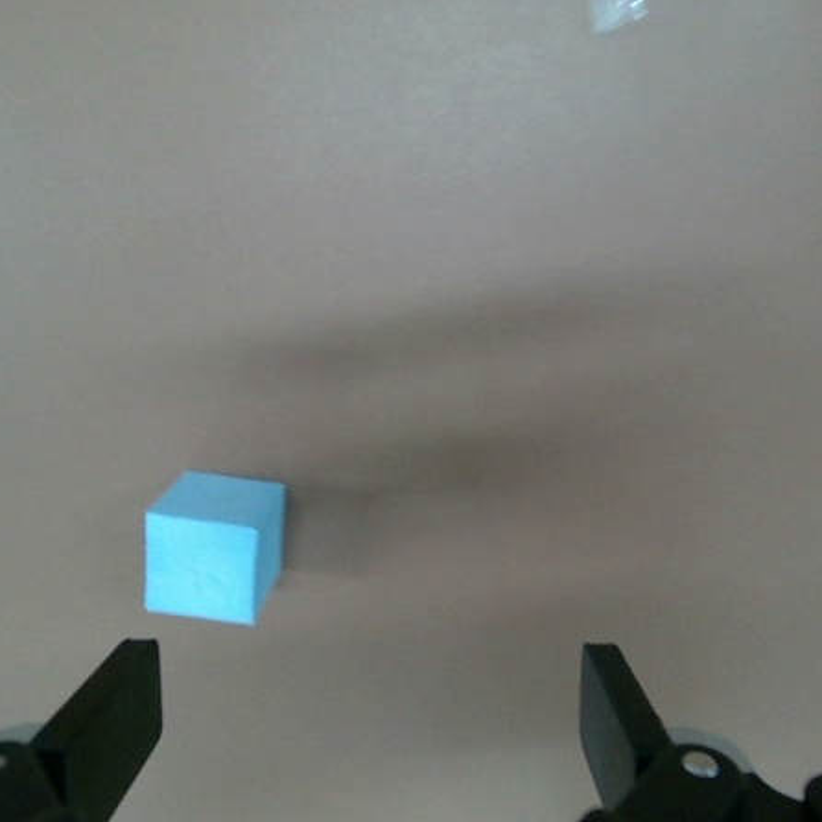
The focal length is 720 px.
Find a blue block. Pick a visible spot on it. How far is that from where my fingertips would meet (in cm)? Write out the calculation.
Where the fingertips would meet: at (373, 657), depth ≈ 16.4 cm
Blue block: at (212, 548), depth ≈ 38.5 cm
Ahead = object depth − fingertip depth = 38.5 − 16.4 = 22.1 cm
Right of the fingertips ≈ -10.1 cm
Down from the fingertips ≈ 2.5 cm
Total distance = √(ahead² + right² + down²) = √(22.1² + (-10.1)² + 2.5²) = 24.4 cm
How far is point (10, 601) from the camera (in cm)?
47.1
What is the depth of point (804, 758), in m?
0.467
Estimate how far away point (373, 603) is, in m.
0.455
